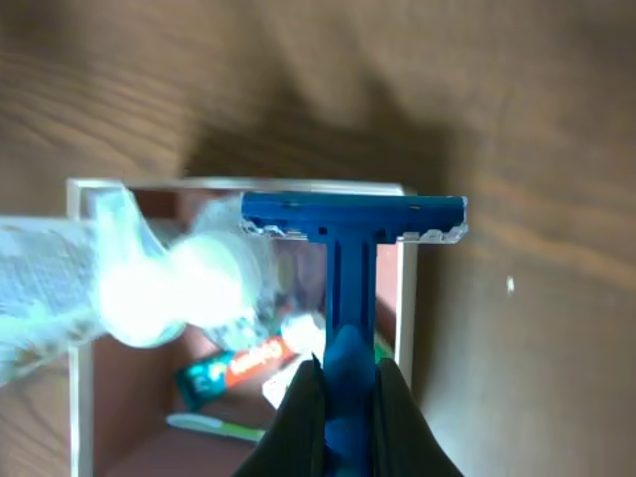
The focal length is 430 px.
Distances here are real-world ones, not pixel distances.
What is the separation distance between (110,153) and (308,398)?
338 mm

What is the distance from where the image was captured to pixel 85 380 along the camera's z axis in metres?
0.268

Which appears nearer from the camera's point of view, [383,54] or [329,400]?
[329,400]

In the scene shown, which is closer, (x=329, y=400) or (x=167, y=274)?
(x=329, y=400)

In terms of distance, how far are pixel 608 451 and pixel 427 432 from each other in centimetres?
27.6

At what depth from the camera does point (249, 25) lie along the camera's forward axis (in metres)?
0.309

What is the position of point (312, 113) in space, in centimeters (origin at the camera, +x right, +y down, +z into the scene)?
(-0.4, -8.7, 30.0)

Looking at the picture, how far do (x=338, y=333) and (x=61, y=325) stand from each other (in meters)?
0.158

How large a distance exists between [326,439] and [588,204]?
0.797 ft

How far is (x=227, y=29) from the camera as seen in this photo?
315 mm

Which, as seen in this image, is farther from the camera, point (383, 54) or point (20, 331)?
point (383, 54)

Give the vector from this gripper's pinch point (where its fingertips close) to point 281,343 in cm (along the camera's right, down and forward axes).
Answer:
(-3.0, 3.5, 19.3)

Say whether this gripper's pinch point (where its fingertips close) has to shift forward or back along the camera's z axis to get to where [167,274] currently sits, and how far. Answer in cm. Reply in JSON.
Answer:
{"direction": "forward", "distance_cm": 7.9}

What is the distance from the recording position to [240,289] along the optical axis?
0.186m

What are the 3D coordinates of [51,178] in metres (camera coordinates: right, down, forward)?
(-0.222, -0.050, 0.374)

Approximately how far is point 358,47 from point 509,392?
0.821 ft

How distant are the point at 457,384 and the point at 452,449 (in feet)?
0.151

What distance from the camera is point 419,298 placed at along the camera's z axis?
0.938 ft

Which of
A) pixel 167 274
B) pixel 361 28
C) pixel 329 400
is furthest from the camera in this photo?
pixel 361 28

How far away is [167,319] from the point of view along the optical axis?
0.578 ft

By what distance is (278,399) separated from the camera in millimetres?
294

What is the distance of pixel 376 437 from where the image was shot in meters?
0.074

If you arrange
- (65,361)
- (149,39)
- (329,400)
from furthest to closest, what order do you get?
(65,361) → (149,39) → (329,400)

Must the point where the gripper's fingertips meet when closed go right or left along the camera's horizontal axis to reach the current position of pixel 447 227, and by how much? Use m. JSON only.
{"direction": "right", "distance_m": 0.018}

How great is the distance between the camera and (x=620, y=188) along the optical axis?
244mm

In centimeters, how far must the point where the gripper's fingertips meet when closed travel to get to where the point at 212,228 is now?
13.0

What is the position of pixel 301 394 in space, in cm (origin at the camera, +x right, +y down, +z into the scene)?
(-0.3, 2.7, 7.5)
